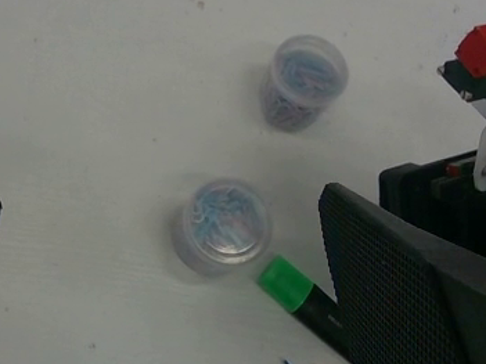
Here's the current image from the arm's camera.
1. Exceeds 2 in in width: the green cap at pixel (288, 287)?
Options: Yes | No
No
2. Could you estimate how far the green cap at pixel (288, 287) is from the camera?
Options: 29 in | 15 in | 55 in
15 in
